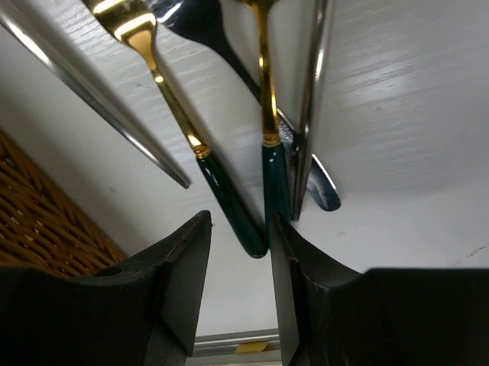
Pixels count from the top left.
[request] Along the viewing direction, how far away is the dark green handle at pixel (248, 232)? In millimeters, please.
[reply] 179 millimeters
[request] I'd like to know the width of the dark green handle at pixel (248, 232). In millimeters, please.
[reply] 12 millimeters
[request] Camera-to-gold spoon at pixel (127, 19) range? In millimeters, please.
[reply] 114 millimeters
